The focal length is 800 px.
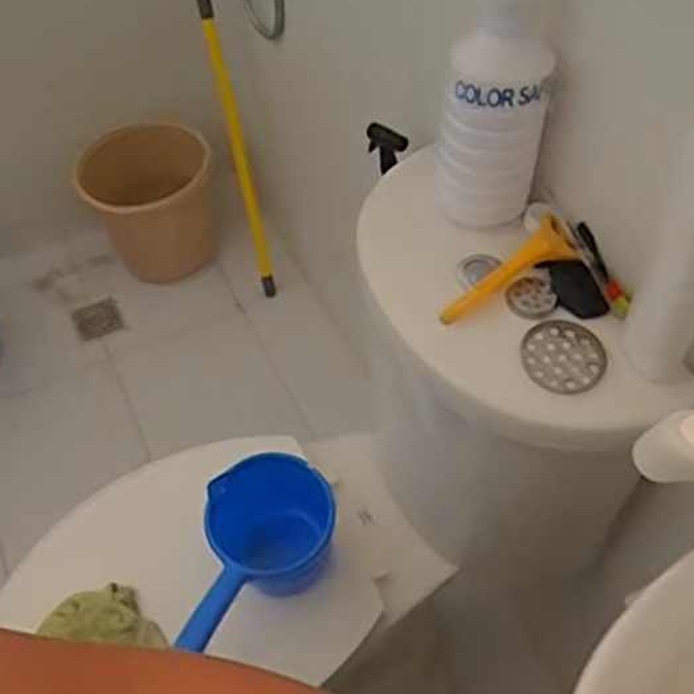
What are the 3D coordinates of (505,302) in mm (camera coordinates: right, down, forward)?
(141, -40, 719)

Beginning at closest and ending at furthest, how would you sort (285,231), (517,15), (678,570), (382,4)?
(678,570)
(517,15)
(382,4)
(285,231)

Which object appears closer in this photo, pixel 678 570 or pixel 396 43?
pixel 678 570

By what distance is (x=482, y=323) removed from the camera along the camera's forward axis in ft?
2.362

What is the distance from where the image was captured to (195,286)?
177.8 cm

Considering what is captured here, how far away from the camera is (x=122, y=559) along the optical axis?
1029mm

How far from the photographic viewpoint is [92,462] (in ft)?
5.472

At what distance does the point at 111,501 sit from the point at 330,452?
0.973 ft

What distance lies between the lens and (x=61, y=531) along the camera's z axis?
1037 mm

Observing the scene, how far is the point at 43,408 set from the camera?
162.0 cm

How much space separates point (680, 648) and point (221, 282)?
4.711 ft

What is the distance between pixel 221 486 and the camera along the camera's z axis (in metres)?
0.907

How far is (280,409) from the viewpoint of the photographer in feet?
6.078

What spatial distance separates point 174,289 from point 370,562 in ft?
3.185

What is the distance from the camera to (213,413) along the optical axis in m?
1.855

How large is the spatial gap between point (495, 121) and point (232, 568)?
51.4 centimetres

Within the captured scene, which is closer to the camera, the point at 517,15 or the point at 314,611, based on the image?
the point at 517,15

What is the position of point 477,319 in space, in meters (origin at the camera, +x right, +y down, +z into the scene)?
(0.117, -0.024, 0.722)

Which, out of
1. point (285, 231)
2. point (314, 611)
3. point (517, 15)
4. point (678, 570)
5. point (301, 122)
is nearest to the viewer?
point (678, 570)

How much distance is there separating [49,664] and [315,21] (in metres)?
1.212

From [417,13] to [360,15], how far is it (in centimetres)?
9.2

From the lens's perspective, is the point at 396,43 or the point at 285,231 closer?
the point at 396,43

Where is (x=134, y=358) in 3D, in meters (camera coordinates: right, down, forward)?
(-0.483, 0.026, 1.813)
